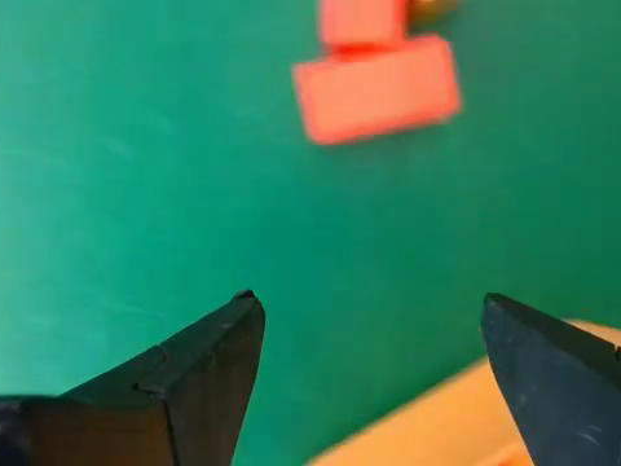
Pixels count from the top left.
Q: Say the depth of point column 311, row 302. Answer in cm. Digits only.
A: 22.2
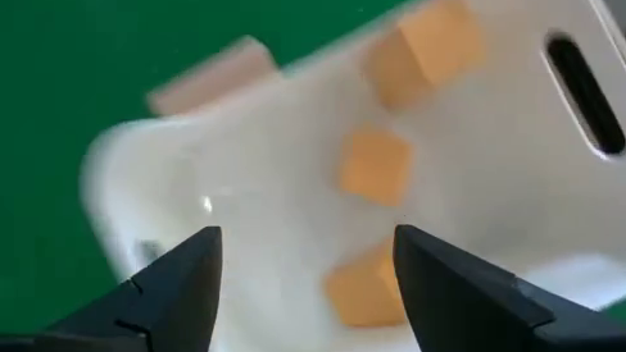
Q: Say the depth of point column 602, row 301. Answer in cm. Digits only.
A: 18.1
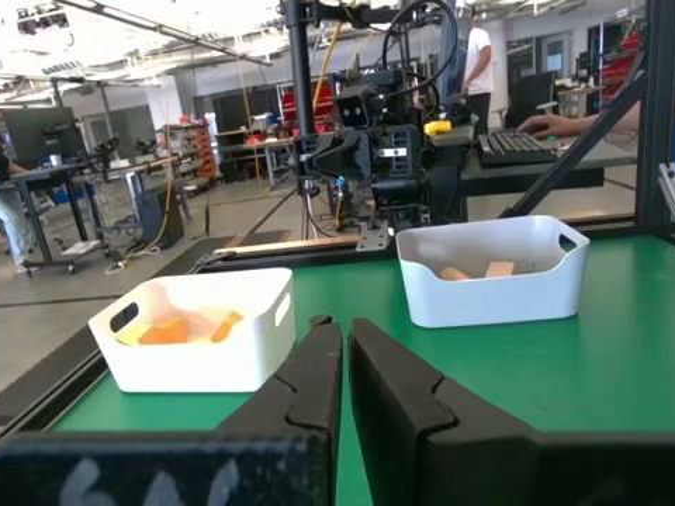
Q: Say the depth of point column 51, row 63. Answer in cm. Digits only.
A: 490.7
